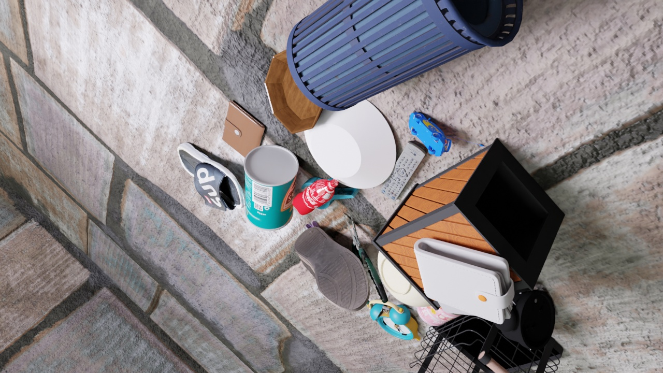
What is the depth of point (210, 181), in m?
1.013
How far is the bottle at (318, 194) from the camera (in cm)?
84.8
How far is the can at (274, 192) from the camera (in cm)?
92.0
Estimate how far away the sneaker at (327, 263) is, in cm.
92.2
